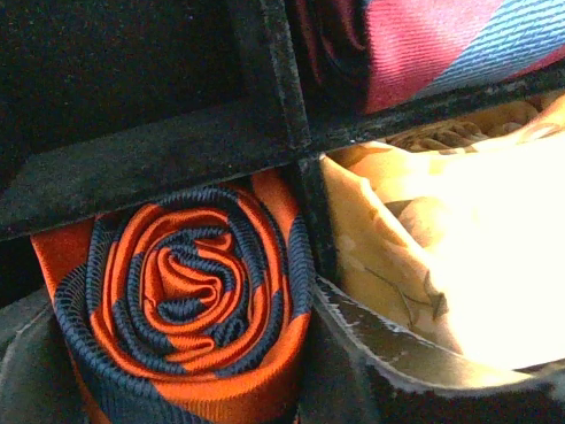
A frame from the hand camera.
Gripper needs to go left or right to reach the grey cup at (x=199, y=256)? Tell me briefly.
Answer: I can't answer that: there isn't a grey cup in the photo.
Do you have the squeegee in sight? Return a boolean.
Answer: False
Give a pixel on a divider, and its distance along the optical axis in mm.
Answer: (x=163, y=149), 129 mm
